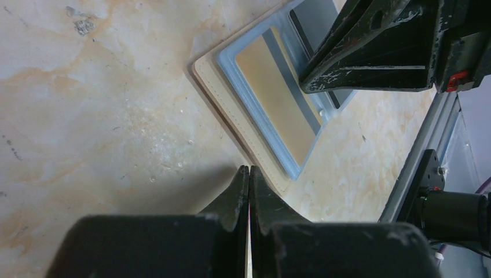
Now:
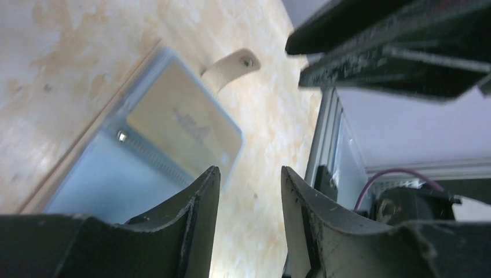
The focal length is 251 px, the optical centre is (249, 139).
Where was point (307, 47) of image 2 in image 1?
moved
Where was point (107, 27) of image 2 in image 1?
out of view
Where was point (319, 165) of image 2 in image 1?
[427, 149]
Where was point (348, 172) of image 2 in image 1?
[459, 176]
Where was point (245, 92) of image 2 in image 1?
hidden
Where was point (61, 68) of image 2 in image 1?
out of view
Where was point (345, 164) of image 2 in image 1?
[456, 167]
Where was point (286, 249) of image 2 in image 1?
[382, 206]
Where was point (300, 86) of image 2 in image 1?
moved
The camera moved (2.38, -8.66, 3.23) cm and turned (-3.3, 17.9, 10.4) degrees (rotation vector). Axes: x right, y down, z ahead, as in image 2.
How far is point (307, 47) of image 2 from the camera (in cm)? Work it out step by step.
Match in image 1: it moved, so can't triangulate
Depth by eye ≈ 12.5 cm
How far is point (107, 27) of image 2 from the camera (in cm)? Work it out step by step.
Match in image 1: out of view, so can't triangulate
Depth by eye ≈ 14.7 cm
